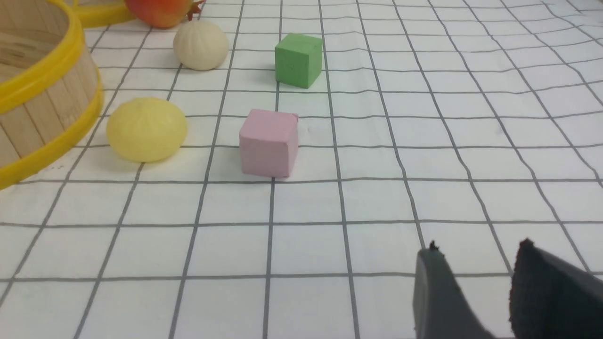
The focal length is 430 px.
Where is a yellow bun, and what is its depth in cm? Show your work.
Location: (145, 129)
Opposite edges: (146, 97), (146, 162)
Size in pixels = 162 − 97 = 65 px
Real size ≈ 4.7 cm
Distance from the camera = focal length × real size ÷ size in pixels = 430 × 4.7 ÷ 65 = 31.1 cm
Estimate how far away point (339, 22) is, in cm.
49.8
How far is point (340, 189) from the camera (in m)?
0.300
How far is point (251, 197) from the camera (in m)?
0.293
